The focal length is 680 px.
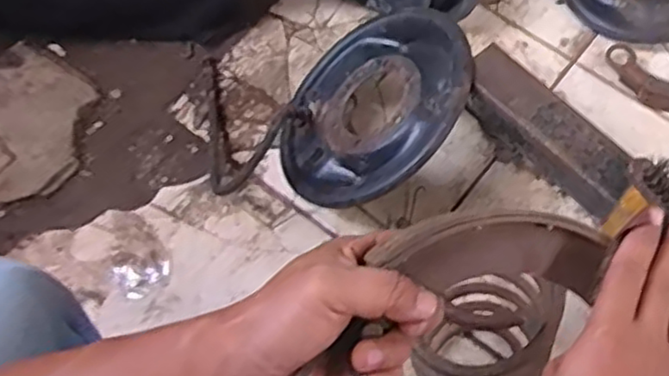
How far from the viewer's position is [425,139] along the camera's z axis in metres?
0.750

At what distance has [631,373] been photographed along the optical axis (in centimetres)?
33.3

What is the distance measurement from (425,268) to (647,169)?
37.9 centimetres

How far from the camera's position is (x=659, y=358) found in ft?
1.138

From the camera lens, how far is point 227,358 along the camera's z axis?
36.4 cm

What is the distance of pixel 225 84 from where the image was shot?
3.290ft

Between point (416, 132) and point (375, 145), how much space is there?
5.6 cm

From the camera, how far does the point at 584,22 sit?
3.135 ft

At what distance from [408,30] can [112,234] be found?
1.433 ft

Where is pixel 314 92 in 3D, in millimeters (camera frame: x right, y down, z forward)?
(-17, -124, 917)

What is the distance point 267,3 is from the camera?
1021mm

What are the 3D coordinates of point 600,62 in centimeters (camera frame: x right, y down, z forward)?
(38.0, -18.2, 91.7)

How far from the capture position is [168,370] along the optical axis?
0.365 m

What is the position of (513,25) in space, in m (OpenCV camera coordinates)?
(0.265, -0.242, 0.975)

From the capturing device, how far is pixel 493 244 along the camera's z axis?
382mm

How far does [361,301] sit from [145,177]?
26.46 inches
